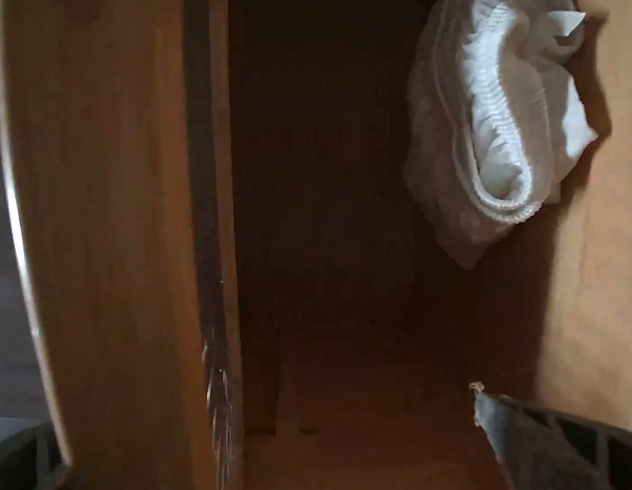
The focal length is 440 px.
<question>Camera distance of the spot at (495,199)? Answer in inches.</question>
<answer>7.5 inches or so.</answer>
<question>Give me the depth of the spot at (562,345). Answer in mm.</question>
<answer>Roughly 195 millimetres.</answer>
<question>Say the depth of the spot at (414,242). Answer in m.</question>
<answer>Somewhere near 0.448 metres.</answer>
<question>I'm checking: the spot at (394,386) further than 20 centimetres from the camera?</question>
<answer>Yes.</answer>
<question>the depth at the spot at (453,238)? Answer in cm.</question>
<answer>28.3 centimetres or so.</answer>
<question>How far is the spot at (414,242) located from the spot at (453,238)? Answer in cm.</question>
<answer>They're about 16.5 centimetres apart.</answer>
